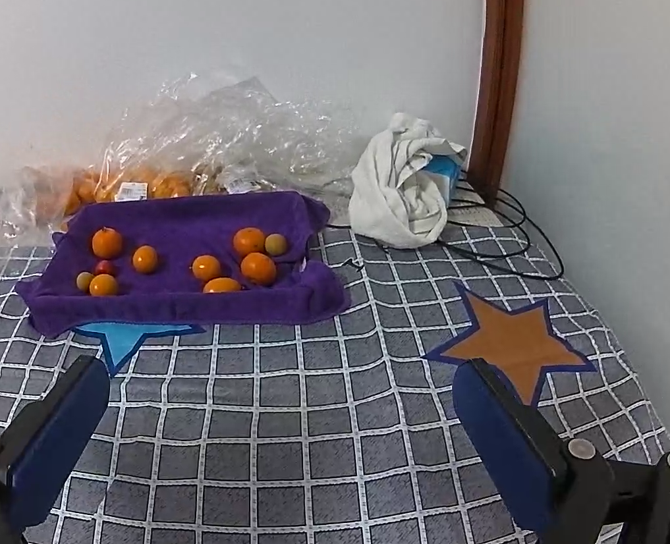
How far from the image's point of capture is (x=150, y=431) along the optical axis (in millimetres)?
313

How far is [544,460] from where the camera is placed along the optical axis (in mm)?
71

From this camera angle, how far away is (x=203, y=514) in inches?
10.39

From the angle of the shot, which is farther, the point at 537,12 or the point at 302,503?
the point at 537,12

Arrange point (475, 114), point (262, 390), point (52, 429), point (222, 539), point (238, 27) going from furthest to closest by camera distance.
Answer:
point (475, 114) > point (238, 27) > point (262, 390) > point (222, 539) > point (52, 429)

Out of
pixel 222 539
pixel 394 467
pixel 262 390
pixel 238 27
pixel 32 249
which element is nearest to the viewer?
pixel 222 539

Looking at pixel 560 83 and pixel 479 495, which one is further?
pixel 560 83

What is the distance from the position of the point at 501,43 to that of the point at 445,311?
1.642ft

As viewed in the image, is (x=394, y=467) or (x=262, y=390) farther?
(x=262, y=390)

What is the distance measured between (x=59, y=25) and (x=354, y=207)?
1.903 ft

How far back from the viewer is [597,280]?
19.53 inches

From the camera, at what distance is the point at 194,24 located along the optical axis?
53.4cm

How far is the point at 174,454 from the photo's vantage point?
303 millimetres

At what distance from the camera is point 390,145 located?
1.801 ft

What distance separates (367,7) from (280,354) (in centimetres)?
55.4

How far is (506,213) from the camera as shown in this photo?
2.187 feet

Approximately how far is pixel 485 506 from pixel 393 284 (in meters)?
0.28

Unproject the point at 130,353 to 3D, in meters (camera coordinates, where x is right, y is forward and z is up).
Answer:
(-0.211, 0.381, -0.089)

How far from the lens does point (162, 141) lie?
1.996 ft

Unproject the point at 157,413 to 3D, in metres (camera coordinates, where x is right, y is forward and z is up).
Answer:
(-0.157, 0.328, -0.132)

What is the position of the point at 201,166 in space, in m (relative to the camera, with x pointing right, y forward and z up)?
(-0.216, 0.620, 0.172)

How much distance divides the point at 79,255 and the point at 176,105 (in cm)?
29.8

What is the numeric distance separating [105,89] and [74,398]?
672 mm
